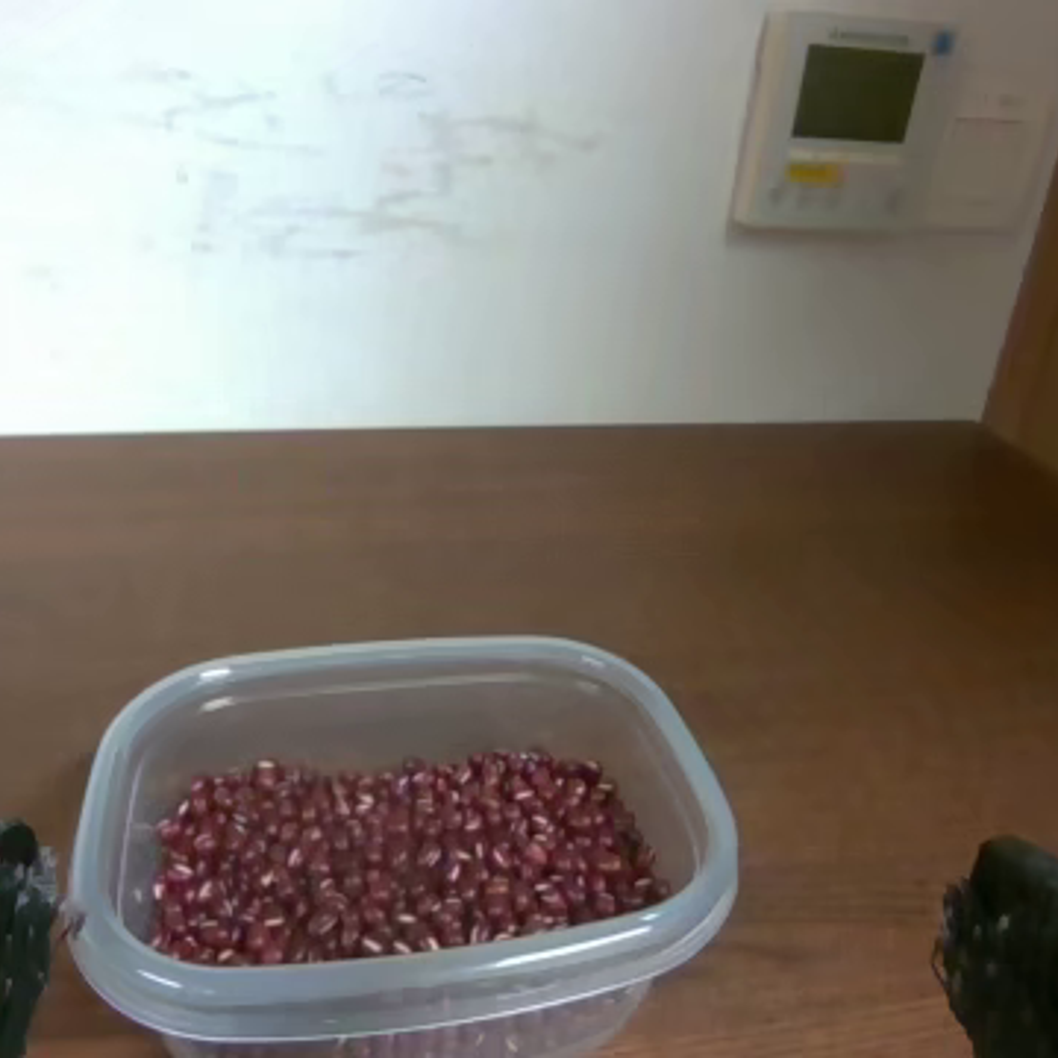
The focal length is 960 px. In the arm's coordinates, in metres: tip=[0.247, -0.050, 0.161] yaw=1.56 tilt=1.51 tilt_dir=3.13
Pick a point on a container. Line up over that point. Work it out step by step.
Container: pixel (360, 706)
Where the gripper would land: below the image
Gap right in the image ≈ -0.040 m
Gap up in the image ≈ 0.165 m
Image right, in the arm's axes = (cos(yaw), sin(yaw)) = (cos(1.56), sin(1.56)) = (0.011, 1.000)
Image up, in the arm's axes = (-sin(yaw), cos(yaw)) = (-1.000, 0.011)
Move = gap right · image right + gap up · image up = -0.040 · (0.011, 1.000) + 0.165 · (-1.000, 0.011) = (-0.165, -0.038) m
Goal = tip + move = (0.247, -0.050) + (-0.165, -0.038) = (0.082, -0.088) m
Distance to move = √((-0.165)² + (-0.038)²) = 0.169 m
Lined up before the move (within 0.02 m)? 0.169 ≥ 0.02, so no
